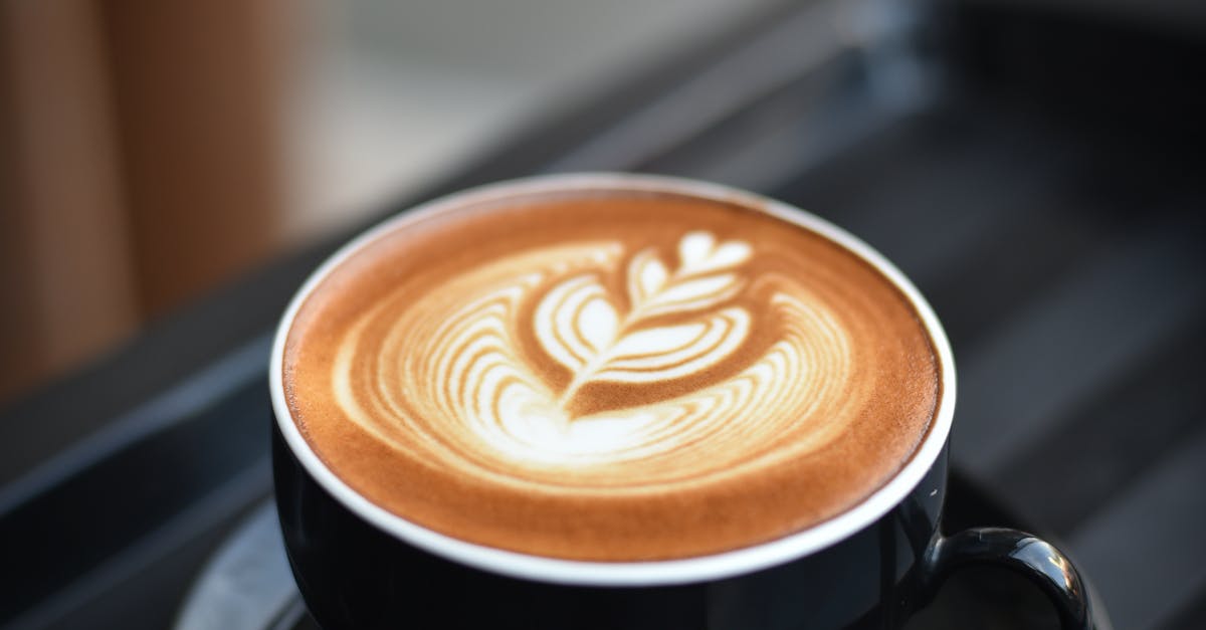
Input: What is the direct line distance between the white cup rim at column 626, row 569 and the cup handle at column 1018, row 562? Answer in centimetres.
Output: ~5.9 cm
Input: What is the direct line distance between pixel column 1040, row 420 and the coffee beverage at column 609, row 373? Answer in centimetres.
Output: ~11.1 cm
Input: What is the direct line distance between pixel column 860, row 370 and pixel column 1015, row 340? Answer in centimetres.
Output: ~10.5 cm
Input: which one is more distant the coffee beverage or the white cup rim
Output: the coffee beverage
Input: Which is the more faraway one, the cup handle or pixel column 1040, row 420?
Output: pixel column 1040, row 420
